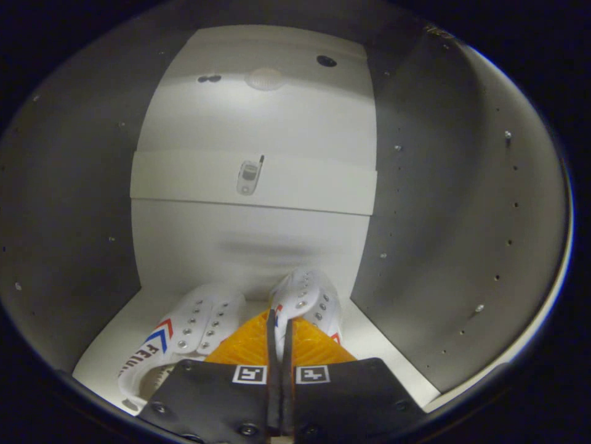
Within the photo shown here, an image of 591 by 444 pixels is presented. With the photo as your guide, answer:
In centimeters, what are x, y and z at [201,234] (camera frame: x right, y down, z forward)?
(-12.0, 1.7, 23.9)

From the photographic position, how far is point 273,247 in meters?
0.261

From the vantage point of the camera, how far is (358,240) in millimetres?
283

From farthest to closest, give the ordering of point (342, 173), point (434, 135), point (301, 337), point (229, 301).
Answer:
point (342, 173)
point (229, 301)
point (434, 135)
point (301, 337)

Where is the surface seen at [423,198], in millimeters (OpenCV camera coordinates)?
(132, -29, 177)

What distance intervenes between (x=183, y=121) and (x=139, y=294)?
291mm

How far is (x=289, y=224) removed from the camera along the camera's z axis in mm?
260

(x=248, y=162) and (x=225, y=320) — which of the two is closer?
(x=225, y=320)

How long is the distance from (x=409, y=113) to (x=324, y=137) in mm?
123

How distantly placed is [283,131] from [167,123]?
0.163 meters

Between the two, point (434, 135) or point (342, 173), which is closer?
point (434, 135)

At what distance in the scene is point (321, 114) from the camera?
0.804 ft

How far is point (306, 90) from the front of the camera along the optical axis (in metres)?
0.236

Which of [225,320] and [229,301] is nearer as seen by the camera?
[225,320]

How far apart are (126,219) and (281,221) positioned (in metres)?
0.216

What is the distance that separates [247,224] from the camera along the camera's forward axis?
249mm

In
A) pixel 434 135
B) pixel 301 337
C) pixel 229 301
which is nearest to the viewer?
pixel 301 337

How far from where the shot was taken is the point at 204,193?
231 mm

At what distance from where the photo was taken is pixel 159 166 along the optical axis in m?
0.212

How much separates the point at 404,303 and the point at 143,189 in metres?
0.358

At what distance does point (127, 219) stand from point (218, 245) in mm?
141

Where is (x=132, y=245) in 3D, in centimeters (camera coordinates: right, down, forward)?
(-23.2, 3.6, 21.8)

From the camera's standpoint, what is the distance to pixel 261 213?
0.822ft
